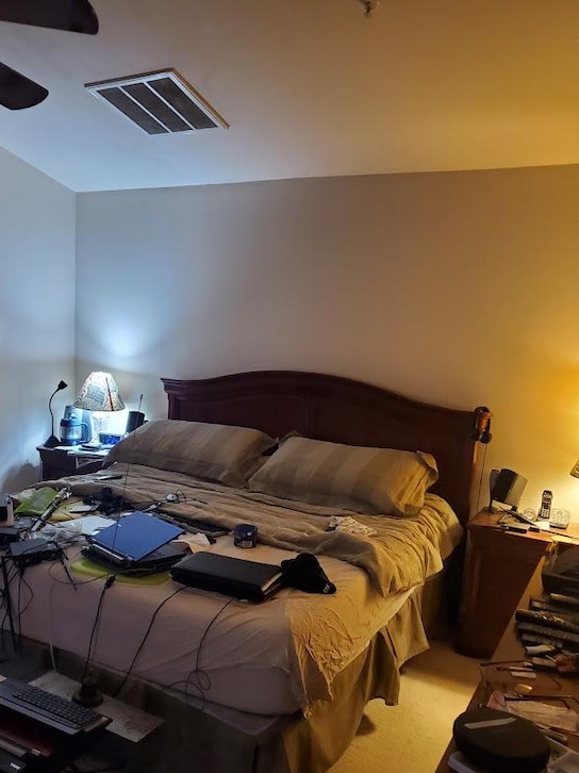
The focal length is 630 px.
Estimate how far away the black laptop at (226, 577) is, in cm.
193.4
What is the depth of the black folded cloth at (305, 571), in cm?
199.1
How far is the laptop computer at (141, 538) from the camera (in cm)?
220.1
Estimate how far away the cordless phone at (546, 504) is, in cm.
306.4
